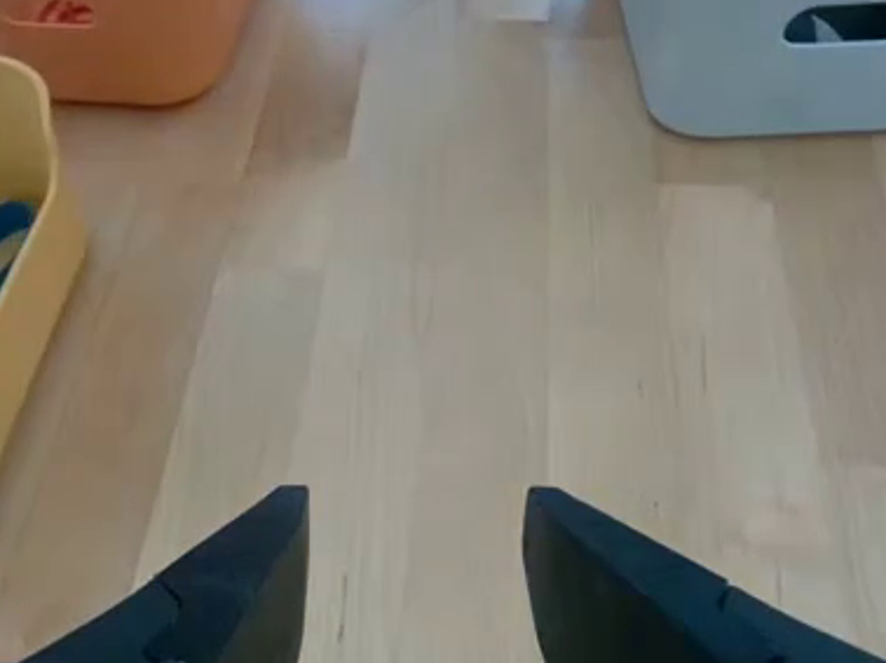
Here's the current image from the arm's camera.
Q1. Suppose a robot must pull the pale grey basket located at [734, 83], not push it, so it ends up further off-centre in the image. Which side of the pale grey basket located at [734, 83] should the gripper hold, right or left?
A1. right

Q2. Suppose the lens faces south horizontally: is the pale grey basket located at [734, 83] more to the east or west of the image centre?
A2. west

